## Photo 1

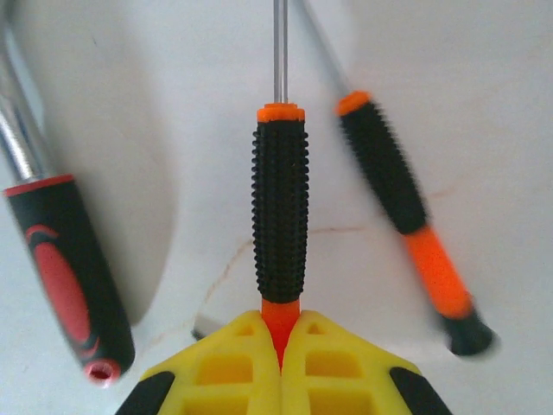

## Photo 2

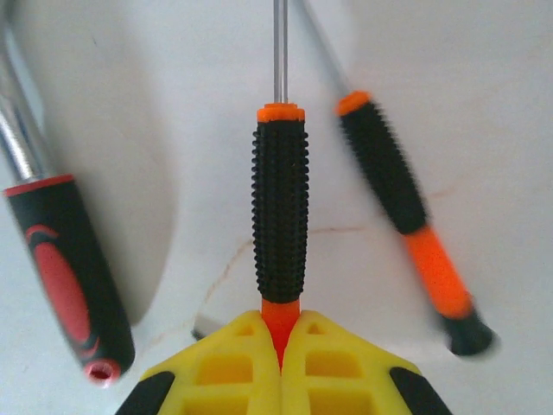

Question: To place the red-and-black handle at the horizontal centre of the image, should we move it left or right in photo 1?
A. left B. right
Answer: B. right

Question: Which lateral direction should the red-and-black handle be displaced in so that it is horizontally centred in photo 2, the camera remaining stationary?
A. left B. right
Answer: B. right

